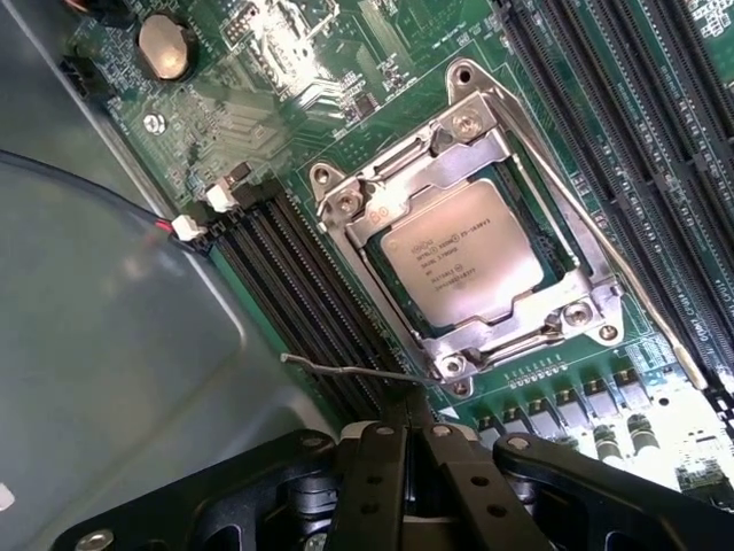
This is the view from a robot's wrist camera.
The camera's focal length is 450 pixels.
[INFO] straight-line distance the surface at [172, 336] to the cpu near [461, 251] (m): 0.104
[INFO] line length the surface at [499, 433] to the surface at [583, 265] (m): 0.072
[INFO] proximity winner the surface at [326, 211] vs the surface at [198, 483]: surface at [198, 483]
